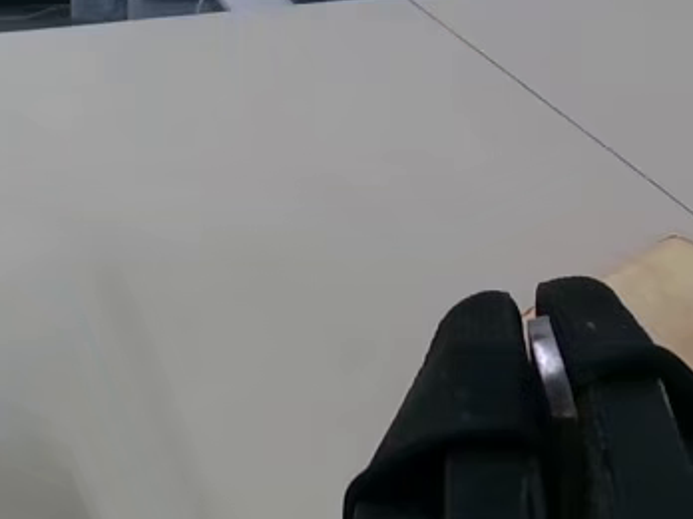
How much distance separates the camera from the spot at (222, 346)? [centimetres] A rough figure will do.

It's 28 centimetres away.

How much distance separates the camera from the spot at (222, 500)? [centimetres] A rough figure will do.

It's 23 centimetres away.

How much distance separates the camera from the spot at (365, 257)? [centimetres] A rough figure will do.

It's 32 centimetres away.

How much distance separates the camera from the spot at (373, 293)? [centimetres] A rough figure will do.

It's 30 centimetres away.

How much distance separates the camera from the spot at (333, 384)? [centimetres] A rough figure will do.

It's 26 centimetres away.

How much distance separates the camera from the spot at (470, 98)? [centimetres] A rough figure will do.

It's 45 centimetres away.

